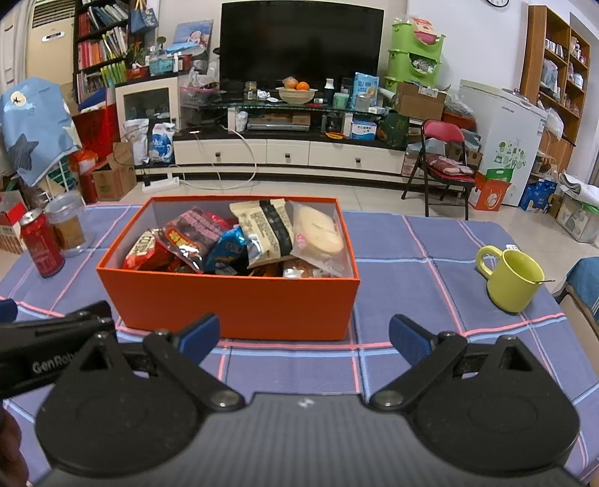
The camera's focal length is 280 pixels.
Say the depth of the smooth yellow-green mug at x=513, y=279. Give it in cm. ~35 centimetres
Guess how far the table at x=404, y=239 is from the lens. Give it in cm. ~52 centimetres
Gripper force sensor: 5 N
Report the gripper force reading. 5 N
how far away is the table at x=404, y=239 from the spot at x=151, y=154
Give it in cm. ~167 centimetres
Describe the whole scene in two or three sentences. A table with a bluish-purple striped cloth holds an orange box full of packaged snacks, with a red can and a clear jar to its left and a yellow-green mug to its right. Behind it is a cluttered living room with a large dark TV on a white cabinet, bookshelves and a red folding chair. Black gripper parts fill the bottom of the view.
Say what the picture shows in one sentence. An orange box of packaged snacks sits on a cloth-covered table in a cluttered living room, seen from above a black gripper.
